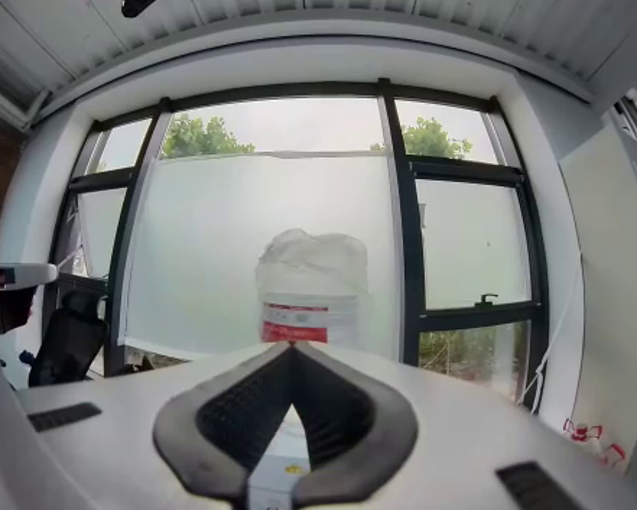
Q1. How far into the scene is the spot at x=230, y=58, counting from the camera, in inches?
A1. 38.2in or so.

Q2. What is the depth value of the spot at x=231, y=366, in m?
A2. The depth is 0.086m.

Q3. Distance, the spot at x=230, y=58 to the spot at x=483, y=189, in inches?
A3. Roughly 68.4in in a straight line.

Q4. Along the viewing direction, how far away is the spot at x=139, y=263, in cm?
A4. The depth is 109.9cm.

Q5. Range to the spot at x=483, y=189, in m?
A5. That's 1.111m.

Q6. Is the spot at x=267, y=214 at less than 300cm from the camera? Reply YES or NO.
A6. YES.

